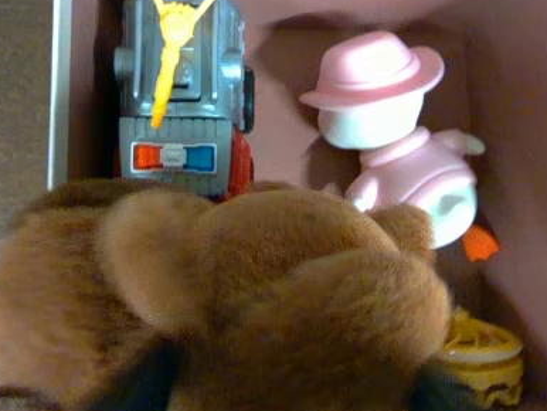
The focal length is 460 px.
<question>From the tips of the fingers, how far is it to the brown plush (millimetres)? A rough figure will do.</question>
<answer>23 mm.</answer>
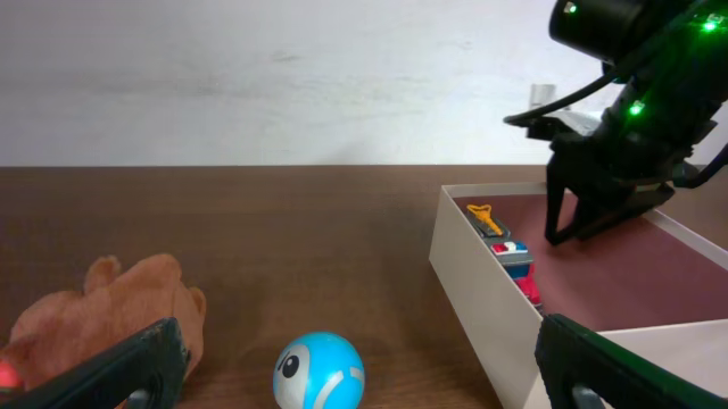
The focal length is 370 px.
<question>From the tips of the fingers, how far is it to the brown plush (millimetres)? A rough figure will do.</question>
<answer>221 mm.</answer>
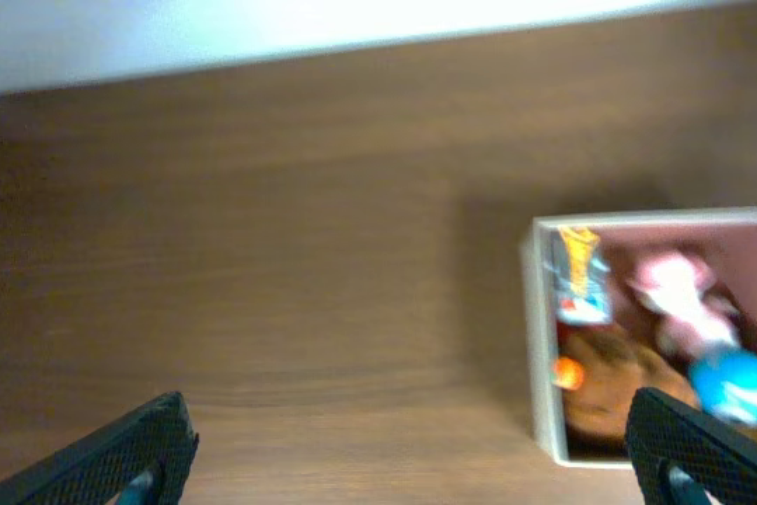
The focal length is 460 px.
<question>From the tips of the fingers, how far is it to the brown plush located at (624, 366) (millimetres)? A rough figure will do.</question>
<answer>317 mm.</answer>
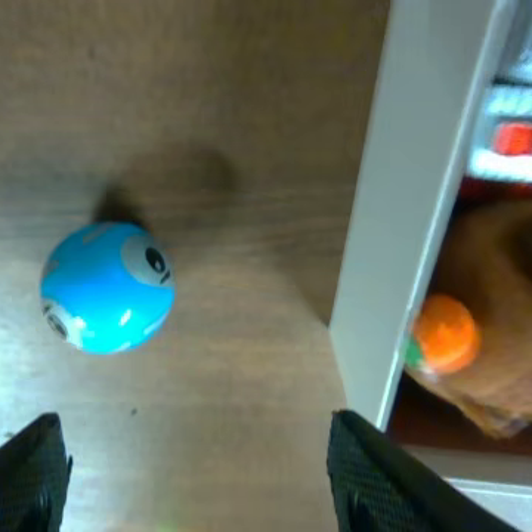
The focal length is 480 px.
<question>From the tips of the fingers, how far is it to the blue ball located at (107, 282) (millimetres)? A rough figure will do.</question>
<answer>110 mm.</answer>
